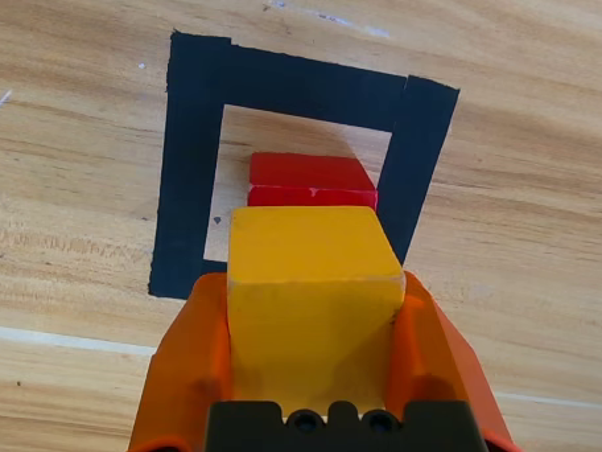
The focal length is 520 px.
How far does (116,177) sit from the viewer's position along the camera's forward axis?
7.62 inches

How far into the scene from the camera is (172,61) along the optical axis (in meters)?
0.18

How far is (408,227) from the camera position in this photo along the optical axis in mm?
210

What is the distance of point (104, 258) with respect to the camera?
20.6 cm

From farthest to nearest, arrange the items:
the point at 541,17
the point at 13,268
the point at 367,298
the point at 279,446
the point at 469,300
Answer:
the point at 469,300, the point at 13,268, the point at 541,17, the point at 367,298, the point at 279,446

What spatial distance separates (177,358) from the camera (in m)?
0.10

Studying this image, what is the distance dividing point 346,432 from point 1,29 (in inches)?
6.81

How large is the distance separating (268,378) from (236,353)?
0.033 ft

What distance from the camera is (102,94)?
182 mm

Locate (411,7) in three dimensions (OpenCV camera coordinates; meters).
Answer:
(0.037, -0.073, 0.179)

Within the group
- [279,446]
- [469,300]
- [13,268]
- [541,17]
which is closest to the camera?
[279,446]

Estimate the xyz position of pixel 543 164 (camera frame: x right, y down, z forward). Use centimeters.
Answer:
(9.3, -2.3, 20.3)

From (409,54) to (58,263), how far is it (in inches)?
6.15

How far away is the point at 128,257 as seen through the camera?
20.6 centimetres

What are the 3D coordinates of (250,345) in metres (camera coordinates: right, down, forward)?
(-0.011, 0.027, 0.115)

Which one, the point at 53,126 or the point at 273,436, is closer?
the point at 273,436

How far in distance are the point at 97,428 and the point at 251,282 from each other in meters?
0.18

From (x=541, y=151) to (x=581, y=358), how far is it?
0.11 meters

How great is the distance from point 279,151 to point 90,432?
0.16m

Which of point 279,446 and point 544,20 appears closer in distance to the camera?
point 279,446

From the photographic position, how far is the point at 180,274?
21.1 centimetres

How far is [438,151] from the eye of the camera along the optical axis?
0.652 feet

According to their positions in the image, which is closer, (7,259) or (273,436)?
(273,436)
